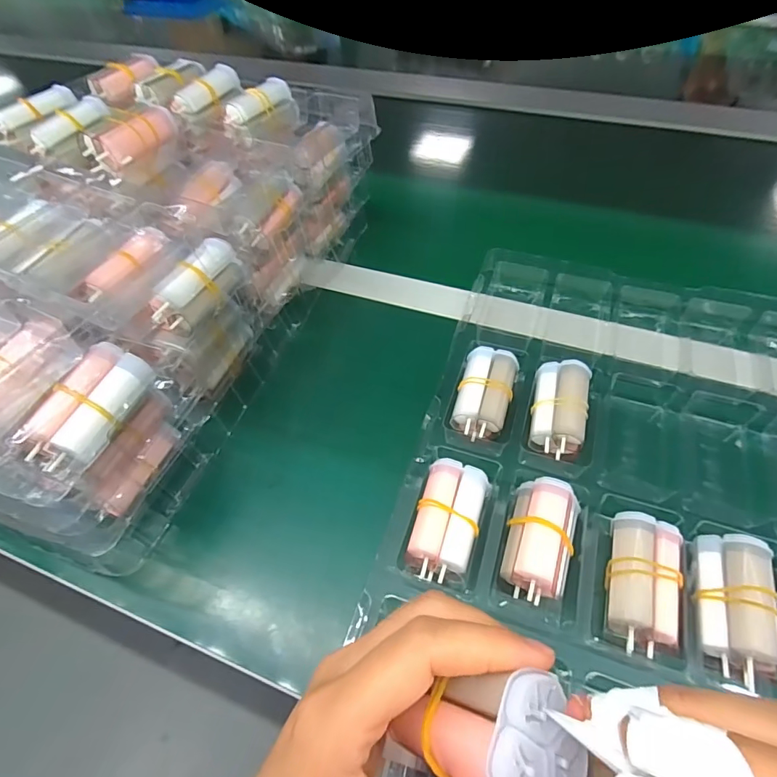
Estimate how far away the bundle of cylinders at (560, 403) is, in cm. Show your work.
Endpoints: (566, 359), (557, 460)
Actual size: about 7.1 cm
Size in pixels = sqrt((566 - 557)^2 + (460 - 359)^2) = 101 px
Focal length: about 460 px
Distance from the camera = focal length * actual size / size in pixels = 460 * 7.1 / 101 = 32.3 cm
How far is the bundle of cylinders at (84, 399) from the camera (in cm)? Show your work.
Endpoints: (135, 355), (40, 466)
Actual size: about 7.7 cm
Size in pixels = sqrt((135 - 40)^2 + (466 - 355)^2) = 146 px
Distance from the camera = focal length * actual size / size in pixels = 460 * 7.7 / 146 = 24.3 cm
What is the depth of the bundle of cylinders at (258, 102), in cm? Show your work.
Endpoints: (224, 119), (289, 87)
Actual size: about 5.9 cm
Size in pixels = sqrt((289 - 224)^2 + (119 - 87)^2) = 72 px
Distance from the camera = focal length * actual size / size in pixels = 460 * 5.9 / 72 = 37.7 cm
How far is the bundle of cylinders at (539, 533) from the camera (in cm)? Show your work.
Endpoints: (549, 477), (530, 602)
Actual size: about 7.5 cm
Size in pixels = sqrt((549 - 530)^2 + (602 - 477)^2) = 126 px
Distance from the camera = focal length * actual size / size in pixels = 460 * 7.5 / 126 = 27.4 cm
